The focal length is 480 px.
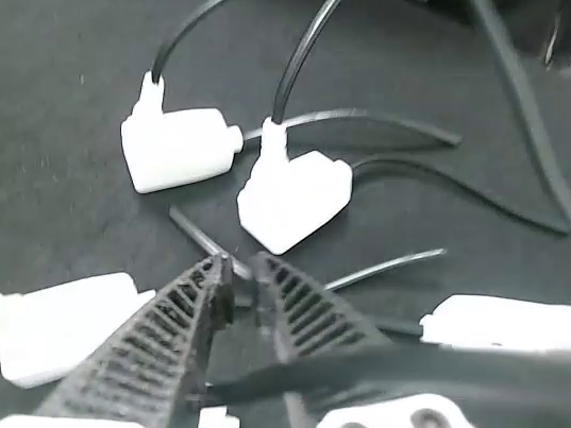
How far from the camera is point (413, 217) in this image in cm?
25.1

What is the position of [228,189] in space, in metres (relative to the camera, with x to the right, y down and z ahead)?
(-0.029, -0.012, 0.241)

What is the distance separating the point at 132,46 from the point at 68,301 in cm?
16.4

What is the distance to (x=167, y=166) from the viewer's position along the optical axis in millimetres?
222

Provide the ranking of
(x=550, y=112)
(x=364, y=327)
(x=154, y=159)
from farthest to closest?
(x=550, y=112) > (x=154, y=159) > (x=364, y=327)

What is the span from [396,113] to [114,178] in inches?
6.42

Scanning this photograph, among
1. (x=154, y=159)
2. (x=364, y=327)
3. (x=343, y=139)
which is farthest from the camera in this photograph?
(x=343, y=139)

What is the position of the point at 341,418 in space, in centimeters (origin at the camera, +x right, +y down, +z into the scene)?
(0.9, 3.3, 7.8)

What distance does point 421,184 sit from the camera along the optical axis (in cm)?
26.2

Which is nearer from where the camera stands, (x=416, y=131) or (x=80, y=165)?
(x=80, y=165)

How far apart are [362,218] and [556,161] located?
129 mm

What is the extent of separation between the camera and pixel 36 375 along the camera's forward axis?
0.174 metres

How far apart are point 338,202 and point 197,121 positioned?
7.8cm

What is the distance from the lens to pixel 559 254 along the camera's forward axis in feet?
0.831

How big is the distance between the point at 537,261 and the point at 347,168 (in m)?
0.109

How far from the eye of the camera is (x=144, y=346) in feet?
0.315

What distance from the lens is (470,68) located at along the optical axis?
31.5 cm

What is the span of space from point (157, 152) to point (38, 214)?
6.1 cm

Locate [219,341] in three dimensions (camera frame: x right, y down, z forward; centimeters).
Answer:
(-2.8, 5.4, 20.4)

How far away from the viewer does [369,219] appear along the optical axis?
0.246m

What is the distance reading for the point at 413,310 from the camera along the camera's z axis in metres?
0.225

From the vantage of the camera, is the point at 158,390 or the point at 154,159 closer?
the point at 158,390

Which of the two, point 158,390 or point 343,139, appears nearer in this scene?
point 158,390
